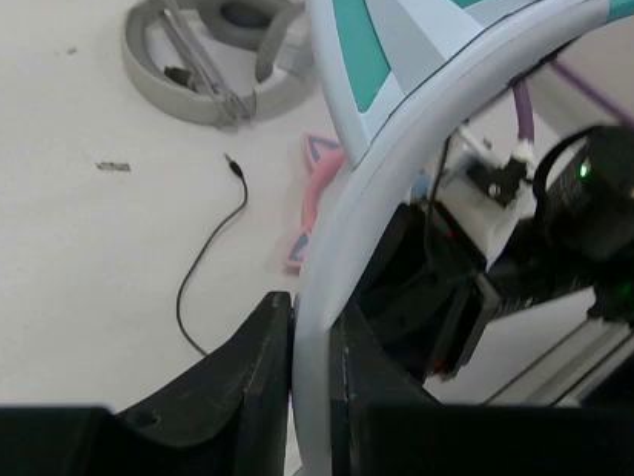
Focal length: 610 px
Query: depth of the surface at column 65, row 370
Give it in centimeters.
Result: About 47.8 centimeters
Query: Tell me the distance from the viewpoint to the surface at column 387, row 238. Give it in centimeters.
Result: About 33.1 centimeters
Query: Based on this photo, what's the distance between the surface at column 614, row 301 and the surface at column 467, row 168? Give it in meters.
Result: About 0.164 meters
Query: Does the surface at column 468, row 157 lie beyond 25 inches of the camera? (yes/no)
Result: No
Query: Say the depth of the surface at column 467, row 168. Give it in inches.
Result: About 10.8 inches
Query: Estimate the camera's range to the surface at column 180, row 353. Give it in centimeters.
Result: About 51.0 centimeters
